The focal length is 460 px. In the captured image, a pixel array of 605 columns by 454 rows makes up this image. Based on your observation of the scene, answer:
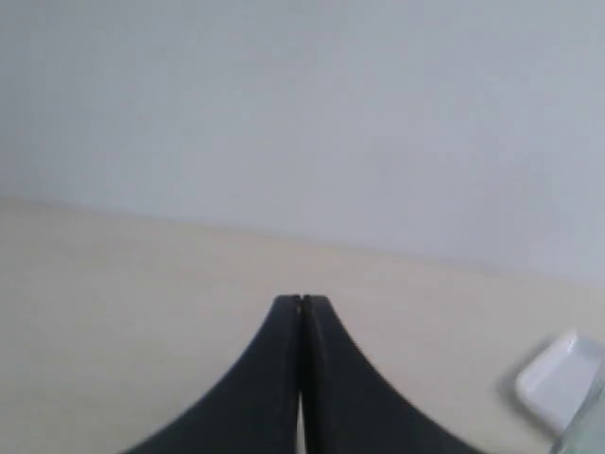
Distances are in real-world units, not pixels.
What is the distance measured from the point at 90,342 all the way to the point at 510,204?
1.763ft

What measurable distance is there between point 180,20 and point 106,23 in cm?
8.8

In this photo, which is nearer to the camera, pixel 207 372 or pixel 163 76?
pixel 207 372

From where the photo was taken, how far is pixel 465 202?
642 millimetres

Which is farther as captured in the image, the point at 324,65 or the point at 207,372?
the point at 324,65

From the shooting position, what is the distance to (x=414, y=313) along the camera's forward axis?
52.8cm

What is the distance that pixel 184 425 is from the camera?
0.064 meters

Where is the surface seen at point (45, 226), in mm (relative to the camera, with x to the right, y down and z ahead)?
(-324, 26, 596)

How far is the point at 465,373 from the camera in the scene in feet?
1.478

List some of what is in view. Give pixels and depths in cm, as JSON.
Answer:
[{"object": "tray", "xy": [558, 379], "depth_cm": 46.2}]

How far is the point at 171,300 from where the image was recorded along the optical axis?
0.487 m

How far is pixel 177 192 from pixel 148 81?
0.505ft

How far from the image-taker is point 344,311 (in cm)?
51.1

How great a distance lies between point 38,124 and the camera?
0.615 m

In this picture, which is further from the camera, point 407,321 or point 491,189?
point 491,189

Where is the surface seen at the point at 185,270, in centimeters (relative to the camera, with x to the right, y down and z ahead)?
(-13.4, 7.5, 54.1)

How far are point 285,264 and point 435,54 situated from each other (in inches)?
12.36

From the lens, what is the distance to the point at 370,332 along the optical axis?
1.589ft
